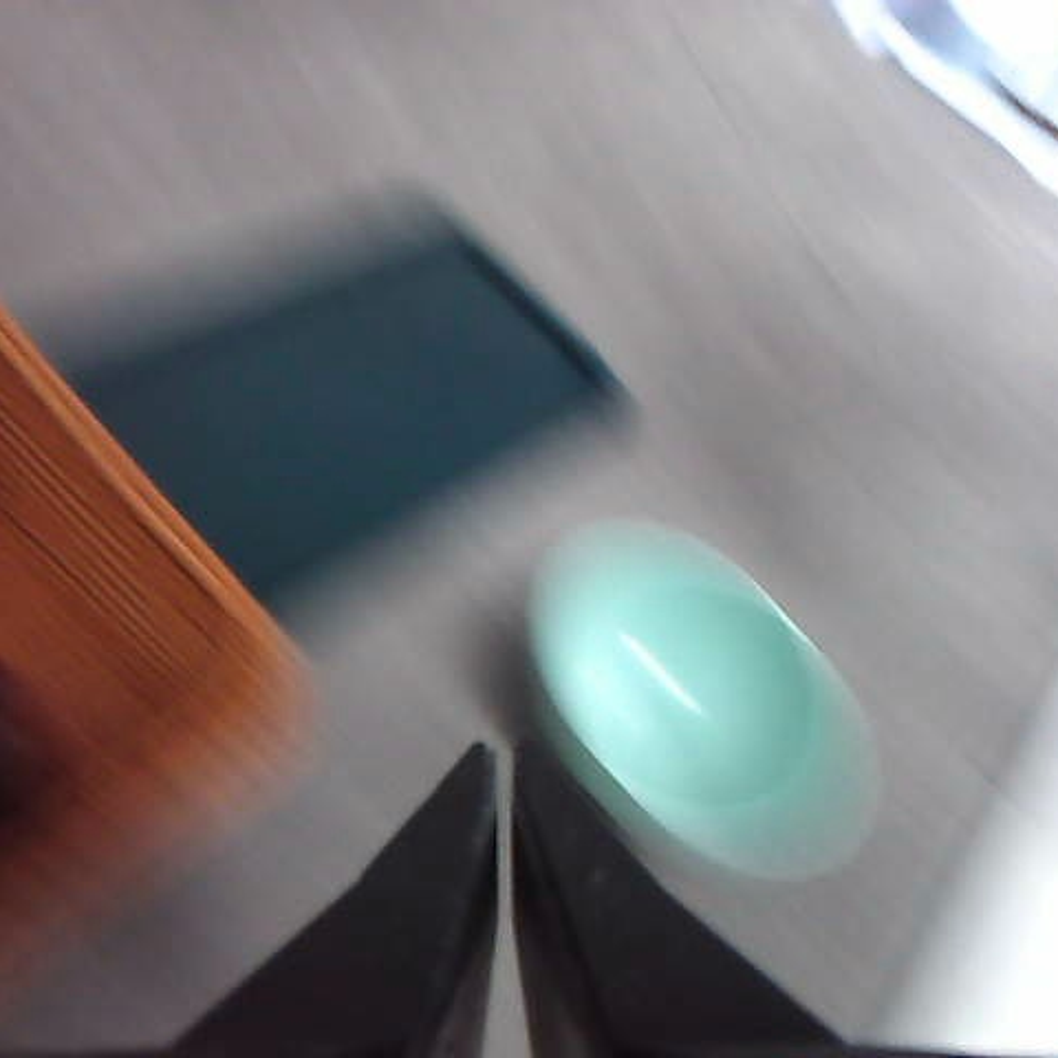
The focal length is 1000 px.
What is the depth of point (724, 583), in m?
0.43
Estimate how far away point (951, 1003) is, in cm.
40.1
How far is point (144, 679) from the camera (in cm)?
36.6
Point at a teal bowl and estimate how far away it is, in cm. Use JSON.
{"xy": [677, 673], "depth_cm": 45.1}
